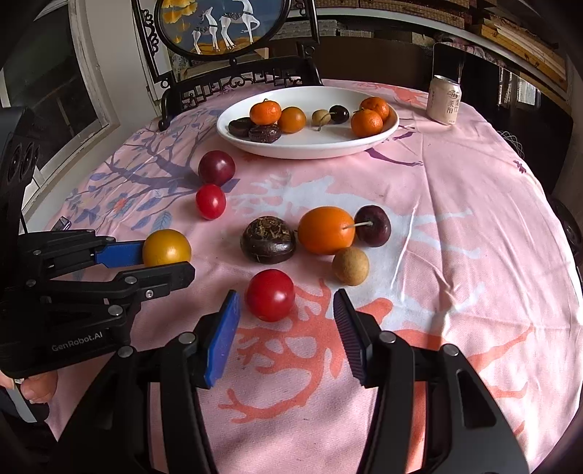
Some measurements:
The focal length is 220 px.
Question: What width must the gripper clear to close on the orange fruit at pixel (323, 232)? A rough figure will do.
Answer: Approximately 40 millimeters.

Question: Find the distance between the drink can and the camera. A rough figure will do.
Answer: Approximately 271 millimeters.

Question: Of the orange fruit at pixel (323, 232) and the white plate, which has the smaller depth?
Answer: The orange fruit.

